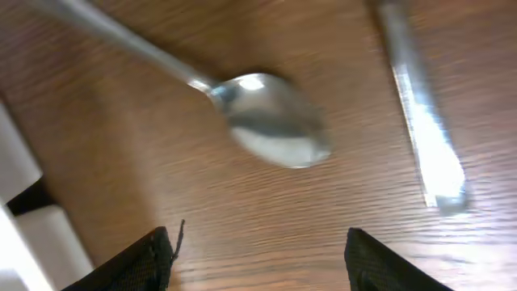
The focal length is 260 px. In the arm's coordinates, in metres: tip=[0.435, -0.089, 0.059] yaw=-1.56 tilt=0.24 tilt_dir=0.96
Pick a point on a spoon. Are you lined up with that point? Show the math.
Spoon: pixel (275, 124)
Going straight down, the gripper lands at: (278, 171)
Error right in the image ~ -0.002 m
Error up in the image ~ 0.030 m
Image right, in the arm's axes = (cos(yaw), sin(yaw)) = (cos(-1.56), sin(-1.56)) = (0.011, -1.000)
Image up, in the arm's axes = (-sin(yaw), cos(yaw)) = (1.000, 0.011)
Move = error right * image right + error up * image up = -0.002 * (0.011, -1.000) + 0.030 * (1.000, 0.011) = (0.030, 0.002) m
Target = tip + move = (0.435, -0.089) + (0.030, 0.002) = (0.465, -0.087) m
Distance to move = sqrt(0.030**2 + 0.002**2) = 0.030 m
Lined up (within 0.02 m)? 0.030 >= 0.02, so no
